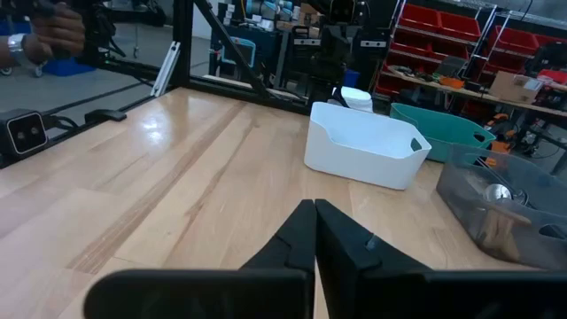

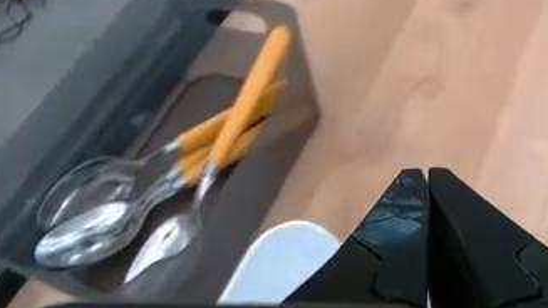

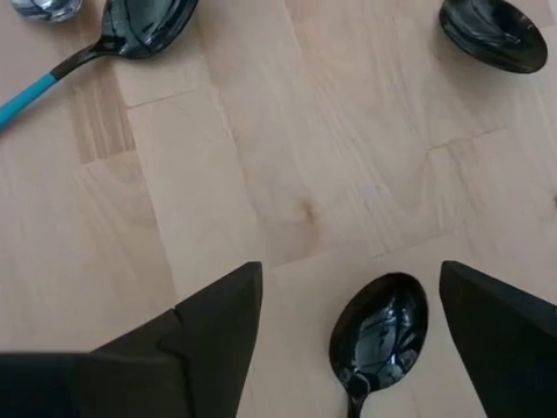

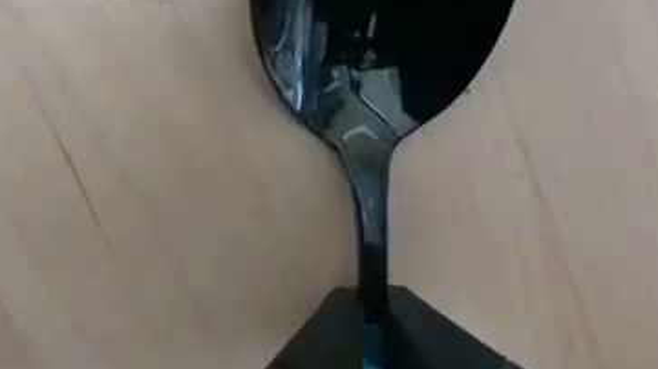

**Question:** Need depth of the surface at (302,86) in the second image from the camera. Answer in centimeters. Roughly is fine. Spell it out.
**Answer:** Thirty-seven centimetres

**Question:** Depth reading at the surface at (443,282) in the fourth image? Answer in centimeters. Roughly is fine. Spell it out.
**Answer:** Ten centimetres

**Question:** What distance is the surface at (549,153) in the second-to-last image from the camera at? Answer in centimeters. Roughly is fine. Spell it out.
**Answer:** Eighteen centimetres

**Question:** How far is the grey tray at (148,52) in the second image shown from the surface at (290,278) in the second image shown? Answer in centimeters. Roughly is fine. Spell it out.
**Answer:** Twenty-three centimetres

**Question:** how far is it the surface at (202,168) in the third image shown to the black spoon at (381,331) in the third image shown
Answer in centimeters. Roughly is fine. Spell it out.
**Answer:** Eleven centimetres

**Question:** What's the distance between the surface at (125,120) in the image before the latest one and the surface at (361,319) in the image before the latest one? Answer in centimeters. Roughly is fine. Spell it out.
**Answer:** Fifteen centimetres

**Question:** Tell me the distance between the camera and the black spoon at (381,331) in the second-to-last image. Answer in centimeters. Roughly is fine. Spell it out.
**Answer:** Sixteen centimetres

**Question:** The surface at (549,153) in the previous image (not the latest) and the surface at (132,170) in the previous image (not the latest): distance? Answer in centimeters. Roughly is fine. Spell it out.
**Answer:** Twenty-one centimetres

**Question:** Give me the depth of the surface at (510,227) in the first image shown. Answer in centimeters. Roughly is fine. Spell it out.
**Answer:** Thirty-four centimetres

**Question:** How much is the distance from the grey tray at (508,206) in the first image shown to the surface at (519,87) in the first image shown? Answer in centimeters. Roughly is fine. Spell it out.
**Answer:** Three hundred eight centimetres

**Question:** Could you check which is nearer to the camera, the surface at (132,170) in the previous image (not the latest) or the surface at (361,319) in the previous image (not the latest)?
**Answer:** The surface at (361,319) in the previous image (not the latest)

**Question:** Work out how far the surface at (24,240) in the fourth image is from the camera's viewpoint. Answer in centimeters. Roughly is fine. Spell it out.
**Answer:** Eight centimetres

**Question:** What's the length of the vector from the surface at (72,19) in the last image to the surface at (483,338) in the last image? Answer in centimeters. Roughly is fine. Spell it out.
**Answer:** Eight centimetres

